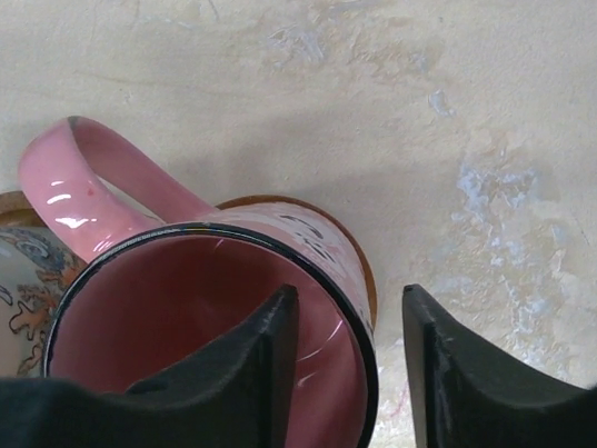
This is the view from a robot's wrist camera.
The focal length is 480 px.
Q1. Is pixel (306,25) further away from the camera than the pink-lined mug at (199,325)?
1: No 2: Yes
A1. 2

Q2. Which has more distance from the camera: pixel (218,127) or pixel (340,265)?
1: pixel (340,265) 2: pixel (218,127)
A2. 2

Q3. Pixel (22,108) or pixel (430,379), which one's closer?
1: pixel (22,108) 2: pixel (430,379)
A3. 2

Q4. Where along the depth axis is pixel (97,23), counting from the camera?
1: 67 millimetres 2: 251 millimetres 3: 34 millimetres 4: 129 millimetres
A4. 2

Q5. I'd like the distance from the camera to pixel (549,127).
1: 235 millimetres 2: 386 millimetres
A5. 1

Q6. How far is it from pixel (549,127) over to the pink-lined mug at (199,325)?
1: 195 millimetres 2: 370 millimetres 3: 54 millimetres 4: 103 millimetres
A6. 1

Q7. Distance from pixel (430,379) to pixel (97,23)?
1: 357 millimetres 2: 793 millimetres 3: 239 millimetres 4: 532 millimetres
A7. 3

